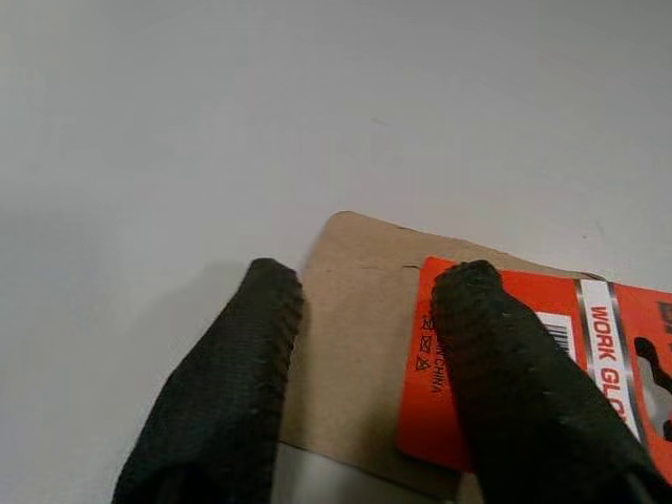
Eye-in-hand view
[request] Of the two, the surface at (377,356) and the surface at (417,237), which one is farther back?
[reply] surface at (417,237)
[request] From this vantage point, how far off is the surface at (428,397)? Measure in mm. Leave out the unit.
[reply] 92
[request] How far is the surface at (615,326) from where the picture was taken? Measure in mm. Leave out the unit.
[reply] 105
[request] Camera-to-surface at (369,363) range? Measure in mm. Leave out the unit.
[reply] 101
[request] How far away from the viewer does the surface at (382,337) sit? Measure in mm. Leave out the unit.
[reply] 105
